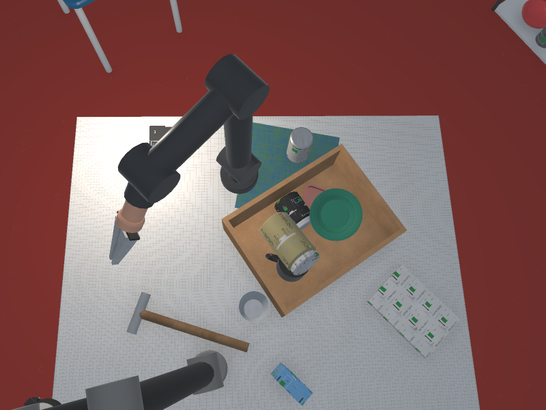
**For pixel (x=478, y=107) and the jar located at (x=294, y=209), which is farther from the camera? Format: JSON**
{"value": "pixel (x=478, y=107)"}

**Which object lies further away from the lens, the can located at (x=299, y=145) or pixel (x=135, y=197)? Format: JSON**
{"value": "can located at (x=299, y=145)"}

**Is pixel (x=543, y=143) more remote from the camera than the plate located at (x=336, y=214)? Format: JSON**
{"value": true}

